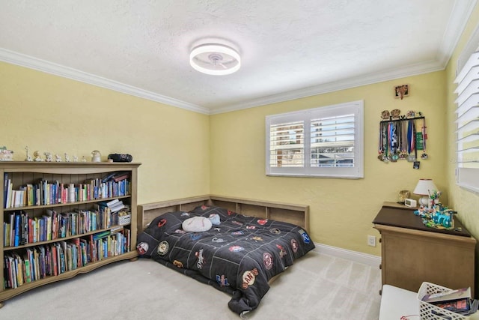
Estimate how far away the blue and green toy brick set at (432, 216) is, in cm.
170.4
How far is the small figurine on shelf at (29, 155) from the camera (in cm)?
236.1
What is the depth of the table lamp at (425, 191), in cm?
224.0
